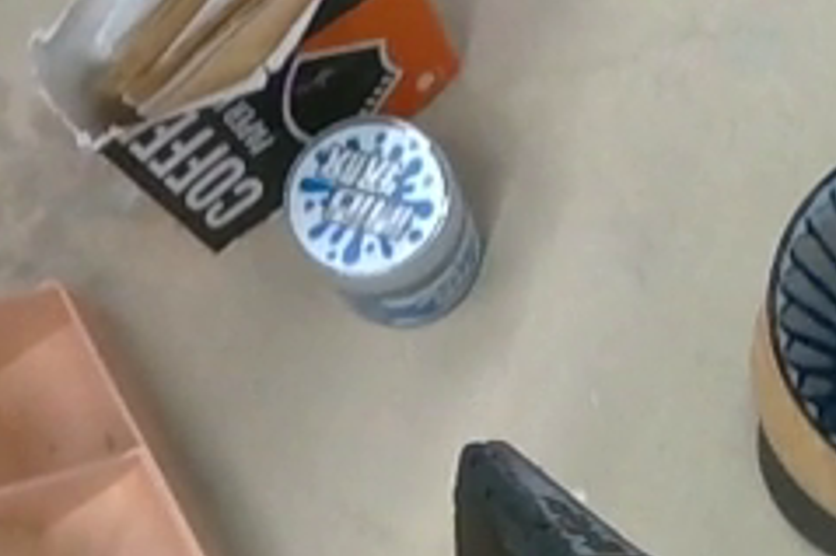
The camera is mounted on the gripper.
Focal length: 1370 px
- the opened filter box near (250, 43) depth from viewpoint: 19.2 in
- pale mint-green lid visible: No
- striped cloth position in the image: No striped cloth visible
